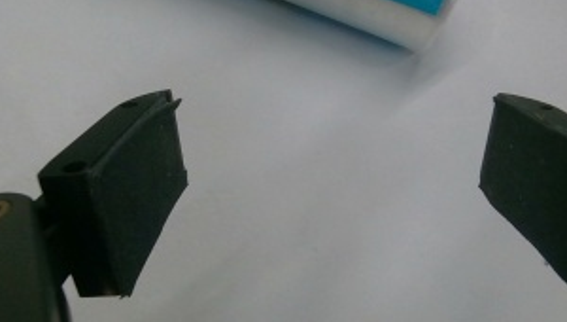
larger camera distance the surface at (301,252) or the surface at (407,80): The surface at (407,80).
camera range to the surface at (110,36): 19 centimeters.
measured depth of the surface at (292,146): 18 centimeters.
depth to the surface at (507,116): 9 centimeters.
